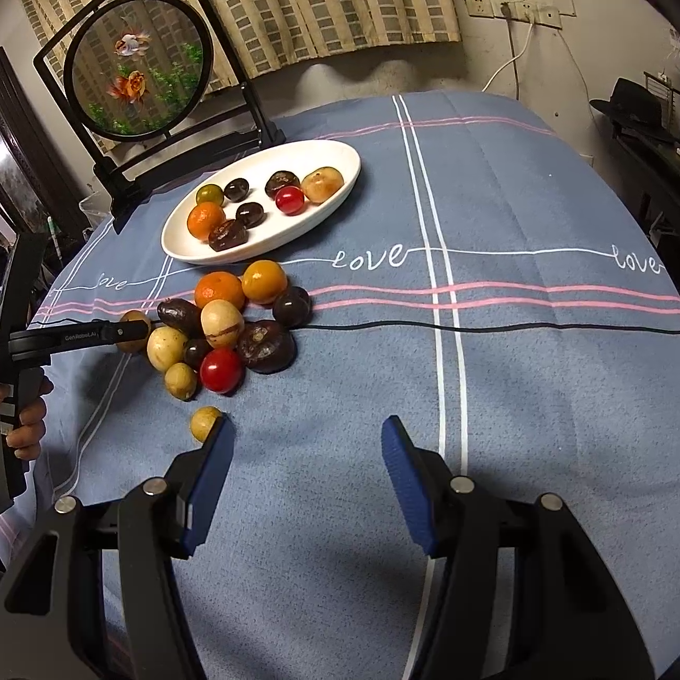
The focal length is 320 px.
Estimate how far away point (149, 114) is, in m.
0.410
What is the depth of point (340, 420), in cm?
19.0
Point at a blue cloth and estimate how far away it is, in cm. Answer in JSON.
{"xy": [471, 218], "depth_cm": 24.1}
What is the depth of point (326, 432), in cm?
18.9
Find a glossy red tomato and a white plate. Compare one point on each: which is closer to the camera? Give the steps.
Glossy red tomato: at (222, 369), depth ≈ 22.0 cm
White plate: at (297, 157), depth ≈ 39.5 cm
Compare the depths: 22.0 < 39.5
Closer: glossy red tomato
